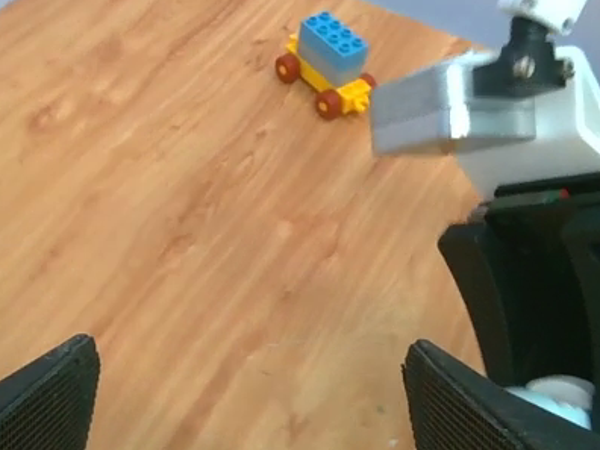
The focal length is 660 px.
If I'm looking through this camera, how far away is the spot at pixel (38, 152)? Maybe 58.8 cm.
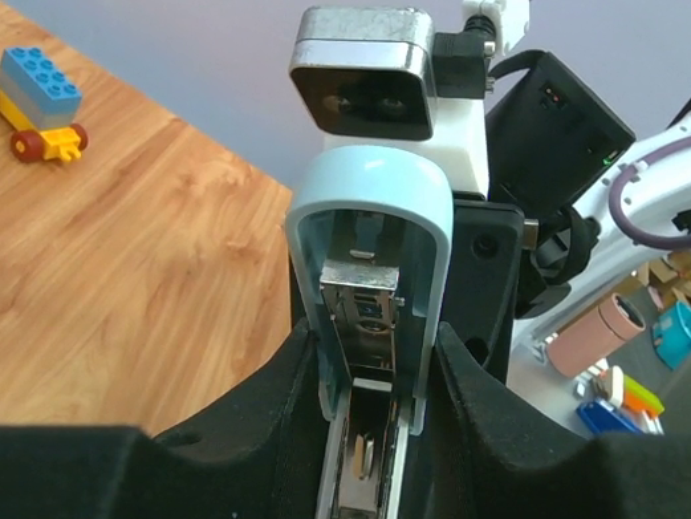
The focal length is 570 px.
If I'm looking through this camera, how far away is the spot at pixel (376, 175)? Maybe 9.3 cm.
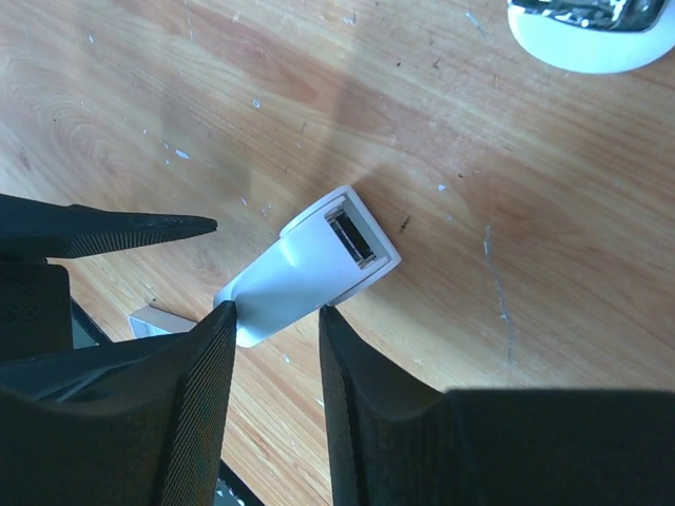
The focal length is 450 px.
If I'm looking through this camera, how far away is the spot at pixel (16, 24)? Maybe 23.0 cm.
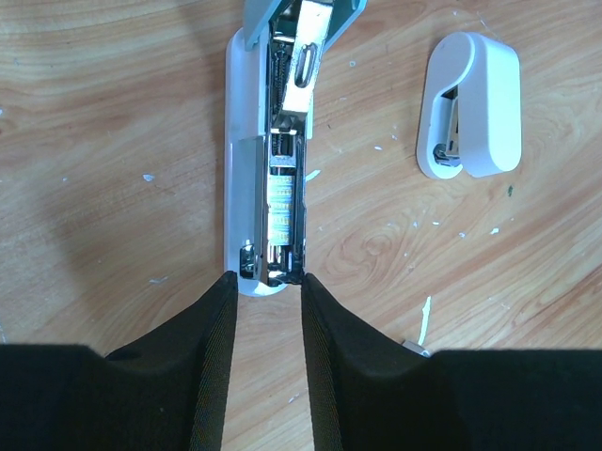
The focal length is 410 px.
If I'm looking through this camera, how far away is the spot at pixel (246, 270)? Maybe 15.0 cm.
